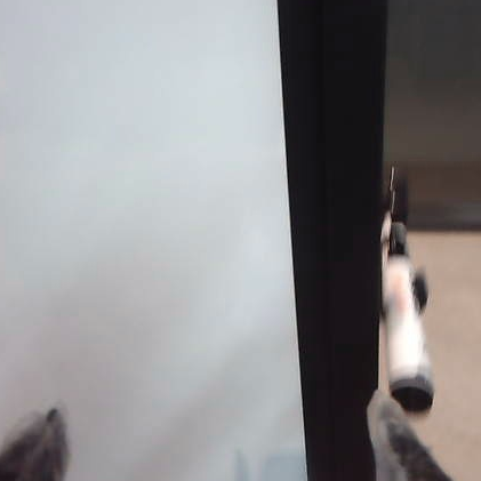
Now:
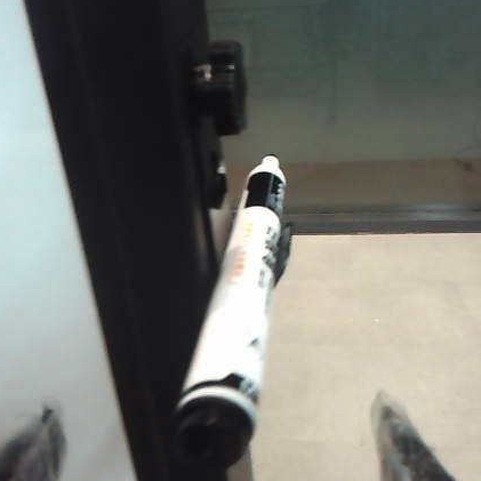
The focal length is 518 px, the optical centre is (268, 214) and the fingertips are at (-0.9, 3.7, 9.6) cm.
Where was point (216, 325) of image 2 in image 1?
[402, 341]
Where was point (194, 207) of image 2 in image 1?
[378, 274]
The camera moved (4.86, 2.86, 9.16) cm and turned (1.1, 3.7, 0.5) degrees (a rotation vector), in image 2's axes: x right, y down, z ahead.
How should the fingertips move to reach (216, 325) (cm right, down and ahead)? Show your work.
Match in image 1: (402, 341)
Lens distortion: small
Corrected for the turn = (402, 341) rotated by (-1.1, -3.7, -0.5) degrees = (369, 349)
Shift in x = 369 - 216 = 153 px
Pixels from centre = 369 - 268 = 101 px
Depth = (focal length * move right - pixels from centre * move ahead) / shift = (518 * 4.86 - 101 * 9.16) / 153 = (2517.48 - 925.16) / 153 = 1592.32 / 153 = 10.4 cm
Right of the camera = (x - centre x) * depth / focal length = (216 - 268) * 10.4 / 518 = -1.0 cm
Down from the camera = (y - centre y) * depth / focal length = (325 - 214) * 10.4 / 518 = 2.2 cm
From the fingertips = (right, down, depth) - fingertips = (-1.0, 2.2, 10.4) - (-0.9, 3.7, 9.6) = (-0.1, -1.5, 0.8) cm
Between the fingers? no
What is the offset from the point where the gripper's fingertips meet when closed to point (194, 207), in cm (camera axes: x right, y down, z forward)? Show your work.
Match in image 1: (378, 274)
Lens distortion: small
Corrected for the turn = (378, 274) rotated by (-1.1, -3.7, -0.5) degrees = (344, 283)
Shift in x = 344 - 194 = 150 px
Pixels from centre = 344 - 268 = 76 px
Depth = (focal length * move right - pixels from centre * move ahead) / shift = (518 * 4.86 - 76 * 9.16) / 150 = (2517.48 - 696.16) / 150 = 1821.32 / 150 = 12.1 cm
Right of the camera = (x - centre x) * depth / focal length = (194 - 268) * 12.1 / 518 = -1.7 cm
Down from the camera = (y - centre y) * depth / focal length = (207 - 214) * 12.1 / 518 = -0.2 cm
From the fingertips = (right, down, depth) - fingertips = (-1.7, -0.2, 12.1) - (-0.9, 3.7, 9.6) = (-0.8, -3.9, 2.5) cm
Between the fingers? no
